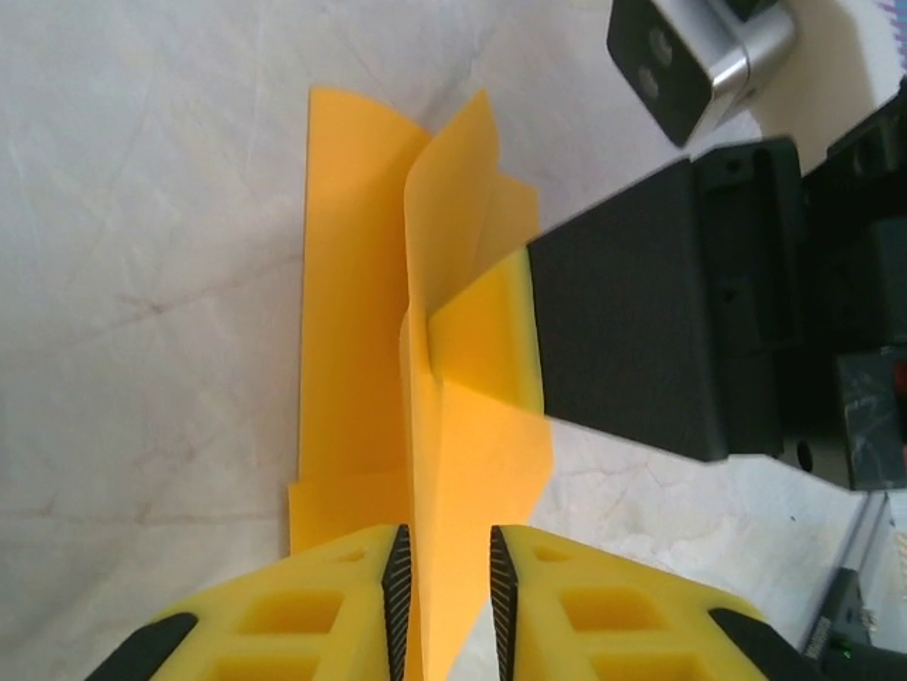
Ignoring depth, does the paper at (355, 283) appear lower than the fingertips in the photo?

No

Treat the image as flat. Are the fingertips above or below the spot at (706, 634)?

Above

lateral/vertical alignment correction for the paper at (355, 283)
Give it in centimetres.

Left 2.4 cm, up 2.4 cm

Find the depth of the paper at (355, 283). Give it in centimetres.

14.1 cm

